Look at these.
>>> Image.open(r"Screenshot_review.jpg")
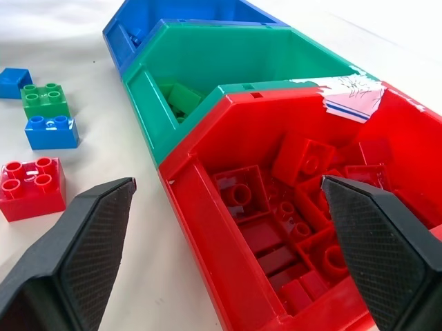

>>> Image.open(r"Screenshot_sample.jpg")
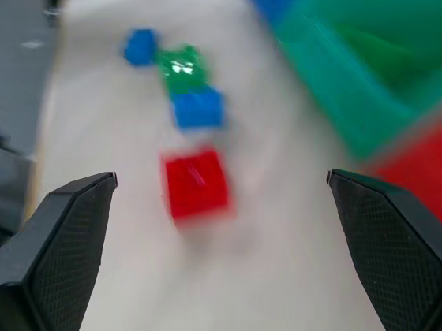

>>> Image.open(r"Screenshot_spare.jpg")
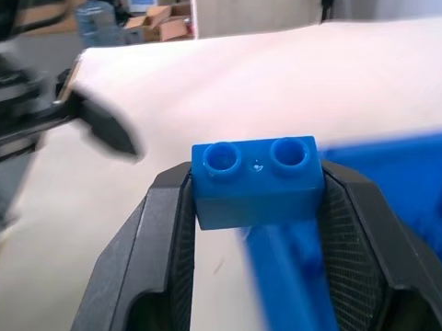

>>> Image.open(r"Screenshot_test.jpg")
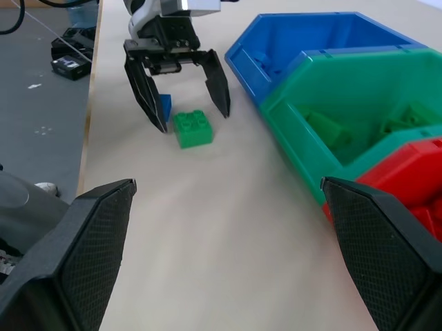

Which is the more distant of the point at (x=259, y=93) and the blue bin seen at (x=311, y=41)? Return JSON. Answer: {"value": "blue bin seen at (x=311, y=41)"}
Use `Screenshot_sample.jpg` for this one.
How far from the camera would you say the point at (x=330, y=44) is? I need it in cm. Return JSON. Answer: {"value_cm": 17.6}
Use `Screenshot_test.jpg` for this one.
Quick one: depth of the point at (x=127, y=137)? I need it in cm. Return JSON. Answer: {"value_cm": 27.4}
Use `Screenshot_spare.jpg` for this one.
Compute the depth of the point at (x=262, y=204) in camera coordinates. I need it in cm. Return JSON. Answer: {"value_cm": 9.0}
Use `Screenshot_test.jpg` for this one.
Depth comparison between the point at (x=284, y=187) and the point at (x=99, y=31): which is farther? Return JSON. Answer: {"value": "point at (x=99, y=31)"}
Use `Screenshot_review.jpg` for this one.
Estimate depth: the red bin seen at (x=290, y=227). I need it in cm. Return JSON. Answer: {"value_cm": 17.3}
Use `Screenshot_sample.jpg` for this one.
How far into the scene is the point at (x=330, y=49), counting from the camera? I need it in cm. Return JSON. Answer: {"value_cm": 17.6}
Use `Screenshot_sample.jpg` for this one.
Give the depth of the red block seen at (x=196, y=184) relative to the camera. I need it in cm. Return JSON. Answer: {"value_cm": 15.7}
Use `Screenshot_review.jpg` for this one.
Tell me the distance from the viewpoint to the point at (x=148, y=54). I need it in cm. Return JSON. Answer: {"value_cm": 22.9}
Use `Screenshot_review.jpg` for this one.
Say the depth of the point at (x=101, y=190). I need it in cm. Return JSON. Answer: {"value_cm": 8.2}
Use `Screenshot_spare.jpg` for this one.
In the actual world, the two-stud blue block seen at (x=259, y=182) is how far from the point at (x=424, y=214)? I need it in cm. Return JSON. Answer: {"value_cm": 20.9}
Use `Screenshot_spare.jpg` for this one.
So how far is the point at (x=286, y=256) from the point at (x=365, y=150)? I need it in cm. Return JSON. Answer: {"value_cm": 8.5}
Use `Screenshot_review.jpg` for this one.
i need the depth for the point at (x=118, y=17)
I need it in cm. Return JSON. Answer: {"value_cm": 30.6}
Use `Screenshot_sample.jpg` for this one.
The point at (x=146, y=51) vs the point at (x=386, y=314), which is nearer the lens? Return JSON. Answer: {"value": "point at (x=386, y=314)"}
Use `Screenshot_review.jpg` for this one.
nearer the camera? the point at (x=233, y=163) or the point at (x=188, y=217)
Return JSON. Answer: {"value": "point at (x=188, y=217)"}
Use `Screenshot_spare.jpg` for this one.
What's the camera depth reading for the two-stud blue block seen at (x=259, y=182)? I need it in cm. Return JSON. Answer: {"value_cm": 8.8}
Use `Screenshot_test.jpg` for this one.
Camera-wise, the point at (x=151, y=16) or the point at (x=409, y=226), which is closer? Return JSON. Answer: {"value": "point at (x=409, y=226)"}
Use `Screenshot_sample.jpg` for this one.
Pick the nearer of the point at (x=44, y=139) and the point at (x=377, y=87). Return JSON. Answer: {"value": "point at (x=377, y=87)"}
